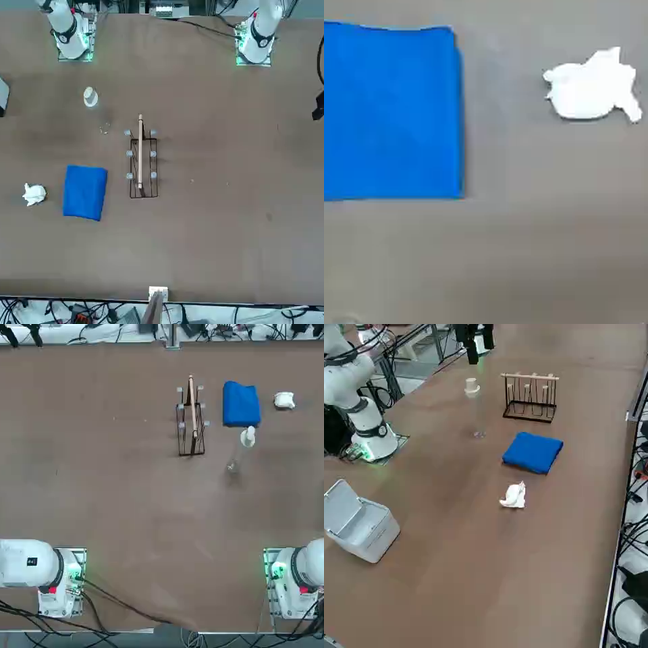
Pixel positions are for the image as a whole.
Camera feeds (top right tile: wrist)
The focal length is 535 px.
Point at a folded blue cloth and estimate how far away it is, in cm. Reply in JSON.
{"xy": [378, 110], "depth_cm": 56.5}
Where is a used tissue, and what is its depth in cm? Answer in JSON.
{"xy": [593, 91], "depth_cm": 57.7}
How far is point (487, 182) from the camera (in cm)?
59.9
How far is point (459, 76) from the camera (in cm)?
57.9
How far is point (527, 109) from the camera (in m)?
0.59
